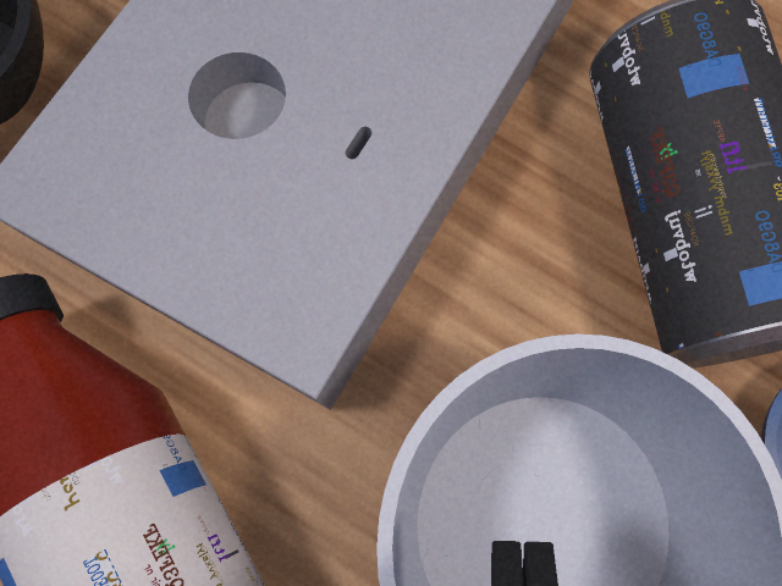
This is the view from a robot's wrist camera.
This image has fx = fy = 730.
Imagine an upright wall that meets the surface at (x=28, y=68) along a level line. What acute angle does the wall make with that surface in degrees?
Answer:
17°
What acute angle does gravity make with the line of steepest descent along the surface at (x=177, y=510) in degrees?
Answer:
37°
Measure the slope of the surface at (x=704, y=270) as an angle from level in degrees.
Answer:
47°
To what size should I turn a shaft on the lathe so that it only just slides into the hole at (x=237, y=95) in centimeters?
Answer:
3 centimetres
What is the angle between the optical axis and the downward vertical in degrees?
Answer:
14°
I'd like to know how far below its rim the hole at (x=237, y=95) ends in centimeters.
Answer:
2 centimetres
